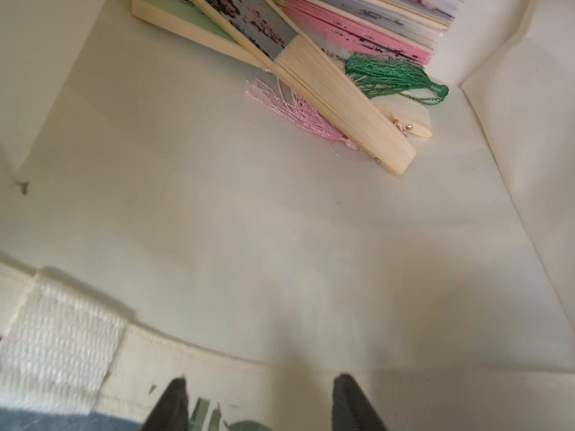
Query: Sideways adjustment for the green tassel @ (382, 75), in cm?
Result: Right: 9.4 centimeters
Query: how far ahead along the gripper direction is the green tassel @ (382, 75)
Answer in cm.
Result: 21.0 centimeters
